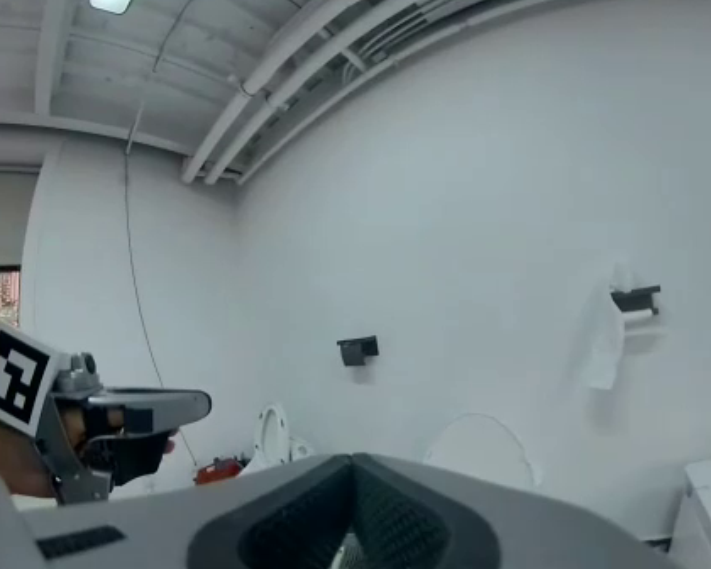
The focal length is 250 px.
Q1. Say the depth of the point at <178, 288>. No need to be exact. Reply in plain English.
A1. 164 centimetres, roughly.

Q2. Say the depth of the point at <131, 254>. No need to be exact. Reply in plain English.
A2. 144 centimetres, roughly.

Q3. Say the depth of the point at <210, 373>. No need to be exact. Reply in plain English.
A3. 163 centimetres, roughly.

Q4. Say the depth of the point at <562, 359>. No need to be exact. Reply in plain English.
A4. 76 centimetres, roughly.

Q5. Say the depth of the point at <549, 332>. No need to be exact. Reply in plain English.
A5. 81 centimetres, roughly.

